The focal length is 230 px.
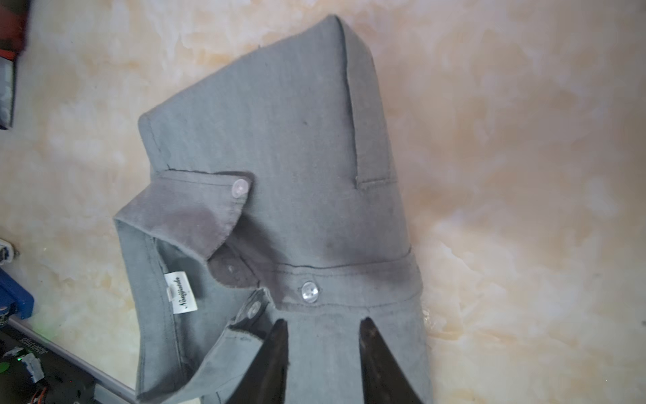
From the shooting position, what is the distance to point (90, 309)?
0.886 ft

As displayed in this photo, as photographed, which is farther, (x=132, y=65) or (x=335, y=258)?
(x=132, y=65)

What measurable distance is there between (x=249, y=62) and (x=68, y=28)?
256 millimetres

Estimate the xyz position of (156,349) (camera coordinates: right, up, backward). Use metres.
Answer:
(-0.131, -0.110, -0.180)

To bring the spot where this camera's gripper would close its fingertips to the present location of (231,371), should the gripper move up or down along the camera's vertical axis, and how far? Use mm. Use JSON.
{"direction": "down", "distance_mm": 68}

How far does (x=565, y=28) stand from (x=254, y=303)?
25.6 centimetres

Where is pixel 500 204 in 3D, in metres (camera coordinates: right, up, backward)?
(0.123, -0.001, -0.155)

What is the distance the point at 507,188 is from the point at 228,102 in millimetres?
187

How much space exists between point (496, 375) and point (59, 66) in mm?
484

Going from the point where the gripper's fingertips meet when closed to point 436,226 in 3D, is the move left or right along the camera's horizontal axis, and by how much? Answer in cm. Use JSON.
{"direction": "right", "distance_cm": 8.6}

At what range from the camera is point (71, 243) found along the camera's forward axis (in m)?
0.264

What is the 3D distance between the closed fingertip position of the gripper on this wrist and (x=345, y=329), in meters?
0.052

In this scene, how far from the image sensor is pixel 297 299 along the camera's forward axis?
142mm

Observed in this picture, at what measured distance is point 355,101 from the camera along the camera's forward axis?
0.107 metres

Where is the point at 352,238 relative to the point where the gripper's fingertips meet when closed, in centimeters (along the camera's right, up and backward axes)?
(1.8, 3.2, -3.1)

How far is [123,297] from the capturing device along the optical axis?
0.254m

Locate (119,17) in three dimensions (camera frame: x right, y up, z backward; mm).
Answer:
(-189, 163, -211)

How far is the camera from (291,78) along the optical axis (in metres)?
0.118

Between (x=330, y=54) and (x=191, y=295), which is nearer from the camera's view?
(x=330, y=54)

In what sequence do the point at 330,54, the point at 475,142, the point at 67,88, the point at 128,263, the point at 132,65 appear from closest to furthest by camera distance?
the point at 330,54, the point at 475,142, the point at 128,263, the point at 132,65, the point at 67,88

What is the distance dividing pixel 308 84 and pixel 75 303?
37.6cm

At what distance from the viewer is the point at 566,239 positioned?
14.8 cm

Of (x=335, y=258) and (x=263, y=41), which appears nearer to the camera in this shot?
(x=335, y=258)

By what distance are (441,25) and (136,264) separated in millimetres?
278

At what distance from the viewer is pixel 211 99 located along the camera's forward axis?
0.453 ft

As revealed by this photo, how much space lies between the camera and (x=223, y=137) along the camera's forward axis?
0.140 metres

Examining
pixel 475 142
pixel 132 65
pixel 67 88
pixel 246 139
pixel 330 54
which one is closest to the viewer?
pixel 330 54
